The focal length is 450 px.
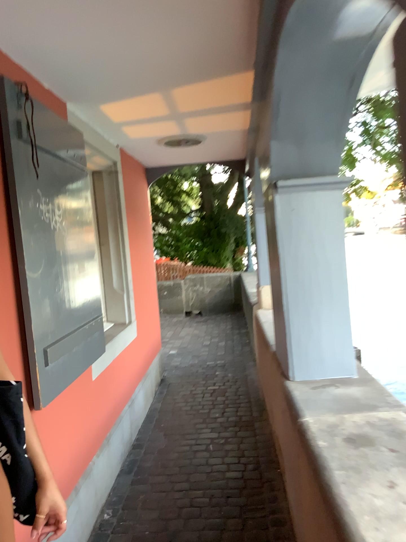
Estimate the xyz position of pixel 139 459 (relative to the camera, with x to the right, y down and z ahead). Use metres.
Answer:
(-0.40, 1.24, 2.87)

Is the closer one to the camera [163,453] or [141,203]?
[163,453]

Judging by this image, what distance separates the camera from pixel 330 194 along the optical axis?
79.4 inches

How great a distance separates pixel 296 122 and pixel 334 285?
0.75 meters

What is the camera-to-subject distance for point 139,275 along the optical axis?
400 cm

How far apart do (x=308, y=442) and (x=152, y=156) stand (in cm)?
331

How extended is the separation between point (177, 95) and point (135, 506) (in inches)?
87.6

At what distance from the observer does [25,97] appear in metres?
1.71

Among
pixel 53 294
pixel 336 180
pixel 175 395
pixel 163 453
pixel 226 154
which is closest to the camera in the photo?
pixel 53 294

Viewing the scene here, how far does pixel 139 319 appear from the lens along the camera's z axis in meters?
3.86

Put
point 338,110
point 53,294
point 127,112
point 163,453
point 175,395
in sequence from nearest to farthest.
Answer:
point 338,110, point 53,294, point 127,112, point 163,453, point 175,395

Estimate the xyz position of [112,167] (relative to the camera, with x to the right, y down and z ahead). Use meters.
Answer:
(-0.68, -0.73, 3.38)

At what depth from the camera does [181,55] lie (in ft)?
6.30

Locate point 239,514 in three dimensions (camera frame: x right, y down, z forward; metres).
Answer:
(0.19, 1.26, 2.26)

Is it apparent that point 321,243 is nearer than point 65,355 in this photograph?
No

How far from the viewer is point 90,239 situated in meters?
2.52

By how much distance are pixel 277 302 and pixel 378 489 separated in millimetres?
1313

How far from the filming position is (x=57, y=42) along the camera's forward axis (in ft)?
5.61

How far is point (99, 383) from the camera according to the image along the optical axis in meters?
2.56

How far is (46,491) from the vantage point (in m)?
1.06

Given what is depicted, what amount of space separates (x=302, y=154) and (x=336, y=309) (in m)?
0.72

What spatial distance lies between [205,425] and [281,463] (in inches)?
35.5

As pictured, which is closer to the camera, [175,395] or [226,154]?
[175,395]
